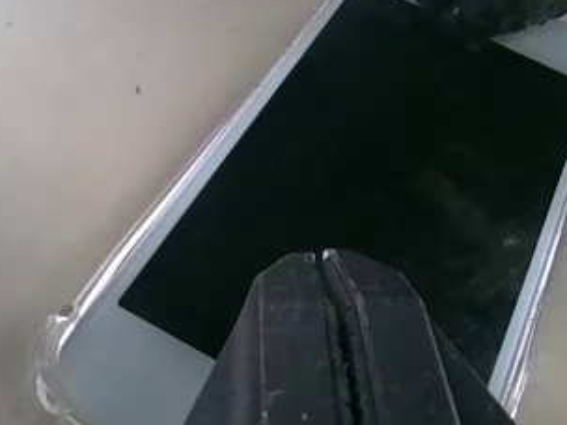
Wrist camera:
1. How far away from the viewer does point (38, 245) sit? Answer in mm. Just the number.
102
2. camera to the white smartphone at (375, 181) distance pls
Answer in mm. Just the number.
126
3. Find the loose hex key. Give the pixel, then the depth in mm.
Not in frame
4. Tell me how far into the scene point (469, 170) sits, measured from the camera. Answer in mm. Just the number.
127
